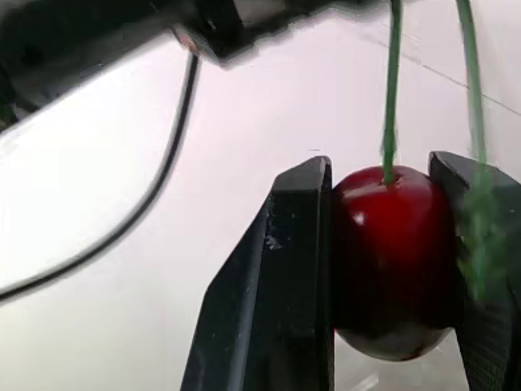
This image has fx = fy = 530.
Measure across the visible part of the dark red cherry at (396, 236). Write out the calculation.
True size ≈ 3.0 cm
Opposite edges: (396, 166), (396, 360)
Size in pixels = 360 - 166 = 194 px
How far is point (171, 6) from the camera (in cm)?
10.1
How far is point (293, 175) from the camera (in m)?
0.082
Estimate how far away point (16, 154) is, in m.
0.563
